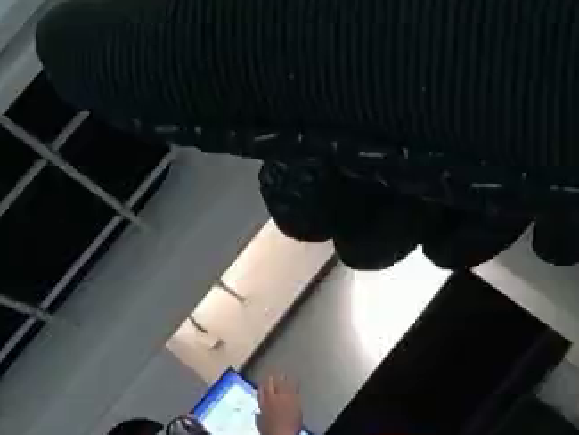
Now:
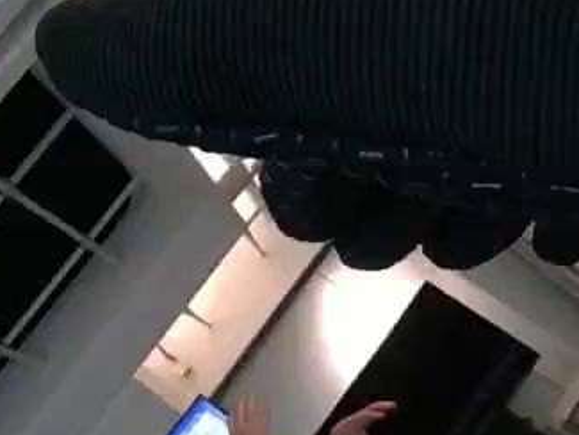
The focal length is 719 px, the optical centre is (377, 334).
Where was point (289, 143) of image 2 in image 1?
on the gripper
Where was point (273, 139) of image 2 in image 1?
on the gripper
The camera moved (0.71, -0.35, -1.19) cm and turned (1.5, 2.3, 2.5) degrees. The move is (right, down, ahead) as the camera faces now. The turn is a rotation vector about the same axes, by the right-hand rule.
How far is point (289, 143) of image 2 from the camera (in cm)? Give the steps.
Same point in image 1: it moves with the camera, so can't triangulate
Depth ≈ 7.9 cm
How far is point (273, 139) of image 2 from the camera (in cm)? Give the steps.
Same point in image 1: it moves with the camera, so can't triangulate
Depth ≈ 8.0 cm
